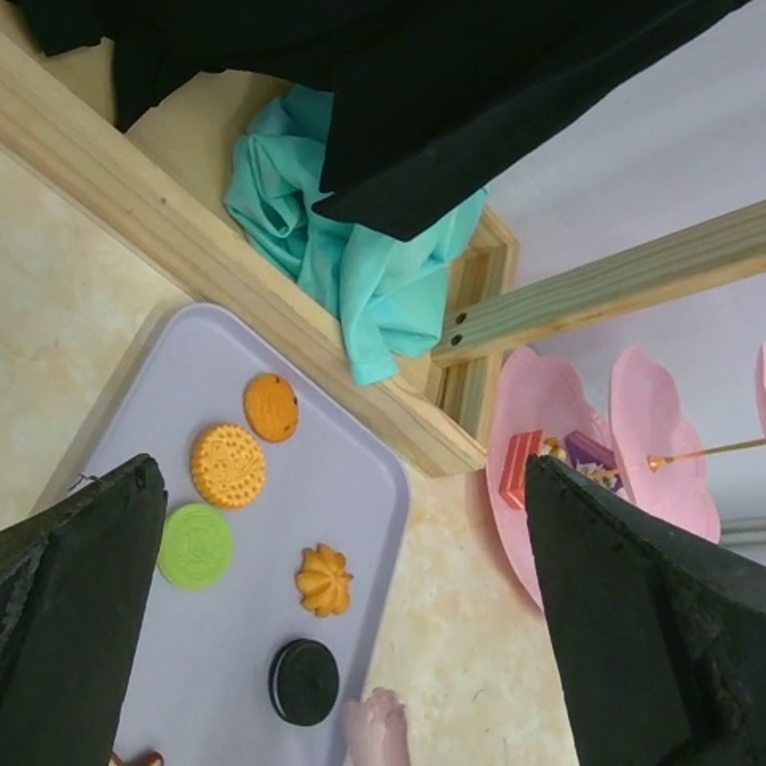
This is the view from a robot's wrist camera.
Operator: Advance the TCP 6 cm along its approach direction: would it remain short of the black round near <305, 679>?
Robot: No.
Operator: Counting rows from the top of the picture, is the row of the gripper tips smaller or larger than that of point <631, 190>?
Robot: Larger.
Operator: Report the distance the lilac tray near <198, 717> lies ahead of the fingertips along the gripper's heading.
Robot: 1.5 cm.
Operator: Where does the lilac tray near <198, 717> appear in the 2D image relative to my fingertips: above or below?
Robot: Below.
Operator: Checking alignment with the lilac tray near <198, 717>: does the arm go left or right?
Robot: Left.
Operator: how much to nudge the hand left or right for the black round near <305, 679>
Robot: Left: 2.2 cm.
